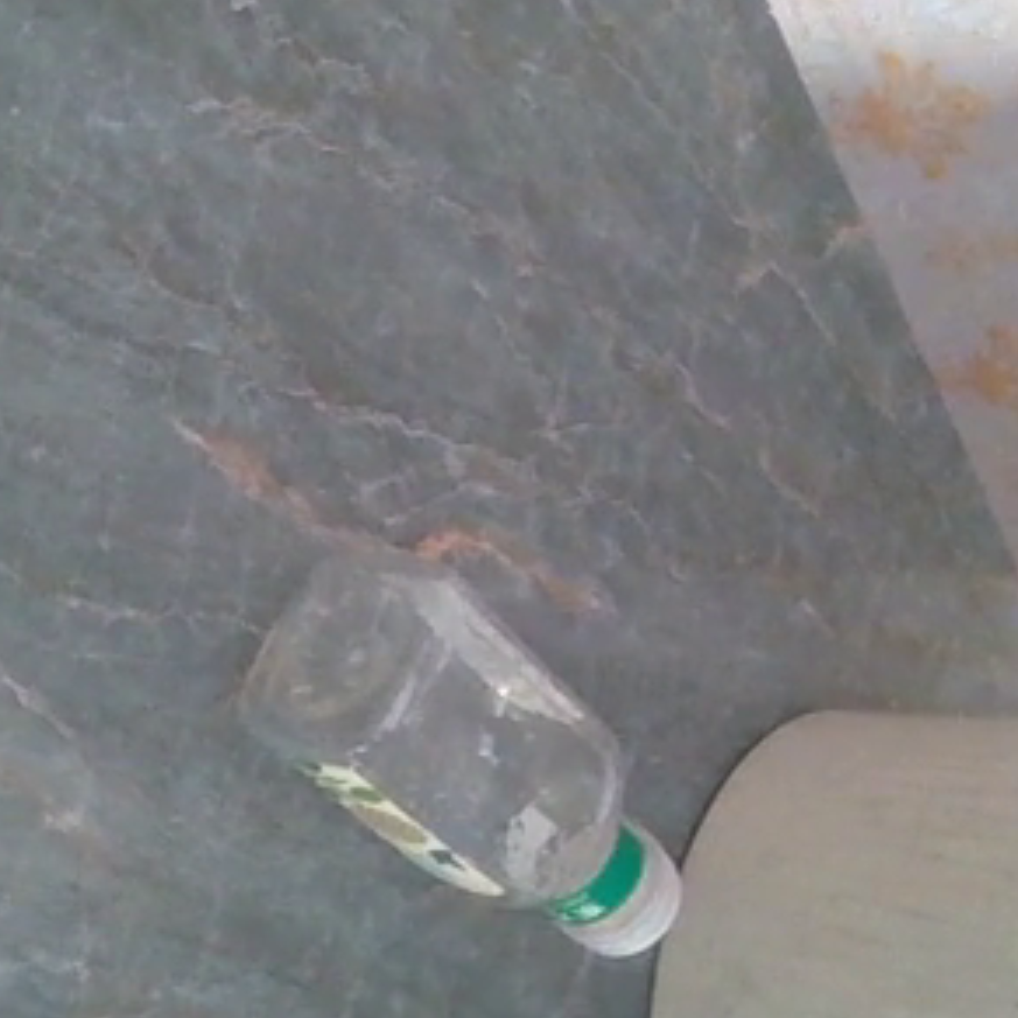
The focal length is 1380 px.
How wide is the green-capped bottle, for grasping purposes? (Unit: centimetres)

6.4 centimeters

Could you estimate how far the green-capped bottle is from the camera? (Unit: centimetres)

34.3 centimeters

